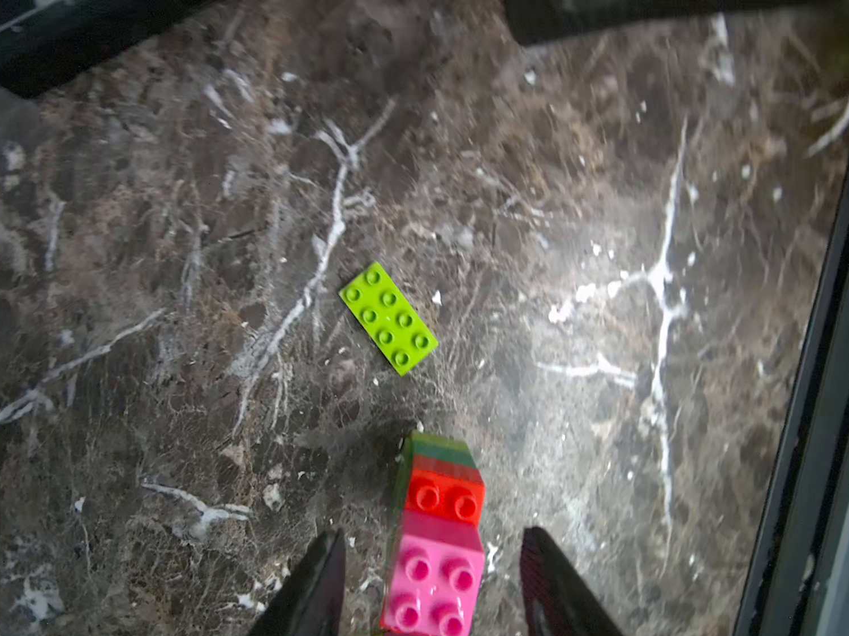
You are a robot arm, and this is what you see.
Question: Towing the lime green brick at pixel <392, 323> and the pink brick at pixel <430, 601> away from the lens together, is the pink brick at pixel <430, 601> the trailing one?
Answer: yes

Question: Would a student be correct in claiming the camera is closer to the pink brick at pixel <430, 601> than to the lime green brick at pixel <392, 323>?
Answer: yes

